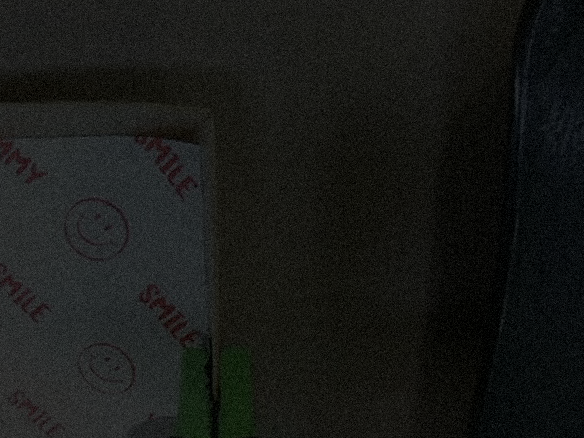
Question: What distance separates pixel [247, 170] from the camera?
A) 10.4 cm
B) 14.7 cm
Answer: B) 14.7 cm

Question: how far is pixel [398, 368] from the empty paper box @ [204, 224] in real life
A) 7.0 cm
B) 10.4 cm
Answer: A) 7.0 cm

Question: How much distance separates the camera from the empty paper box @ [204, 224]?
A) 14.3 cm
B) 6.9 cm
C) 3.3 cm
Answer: A) 14.3 cm

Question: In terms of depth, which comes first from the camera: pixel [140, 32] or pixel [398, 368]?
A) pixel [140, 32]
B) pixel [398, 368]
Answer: A) pixel [140, 32]

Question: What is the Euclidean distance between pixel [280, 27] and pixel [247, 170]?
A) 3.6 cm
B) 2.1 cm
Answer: A) 3.6 cm

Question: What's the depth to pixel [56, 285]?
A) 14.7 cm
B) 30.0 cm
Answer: A) 14.7 cm

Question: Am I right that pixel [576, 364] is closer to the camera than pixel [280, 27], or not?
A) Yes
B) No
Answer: B) No

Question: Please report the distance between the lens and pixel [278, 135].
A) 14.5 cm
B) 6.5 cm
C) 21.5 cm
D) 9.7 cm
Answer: A) 14.5 cm

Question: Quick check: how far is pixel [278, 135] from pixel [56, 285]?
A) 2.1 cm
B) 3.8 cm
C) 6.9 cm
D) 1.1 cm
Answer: C) 6.9 cm

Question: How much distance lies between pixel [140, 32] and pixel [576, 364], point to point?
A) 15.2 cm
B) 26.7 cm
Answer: A) 15.2 cm

